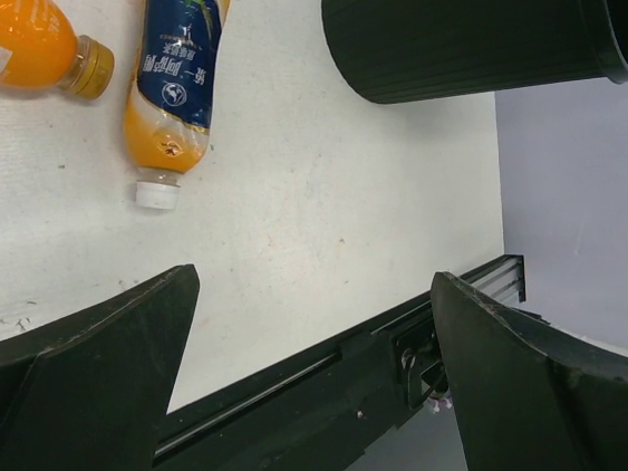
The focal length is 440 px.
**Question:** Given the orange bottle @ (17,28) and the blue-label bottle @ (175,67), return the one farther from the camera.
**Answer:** the blue-label bottle

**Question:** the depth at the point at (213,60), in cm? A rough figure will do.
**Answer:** about 34 cm

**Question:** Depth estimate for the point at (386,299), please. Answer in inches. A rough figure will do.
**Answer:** about 22 in

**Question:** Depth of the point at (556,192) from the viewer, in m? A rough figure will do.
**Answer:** about 0.75 m

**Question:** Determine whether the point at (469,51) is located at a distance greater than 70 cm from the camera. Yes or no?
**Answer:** no

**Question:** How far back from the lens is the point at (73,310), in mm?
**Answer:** about 324 mm

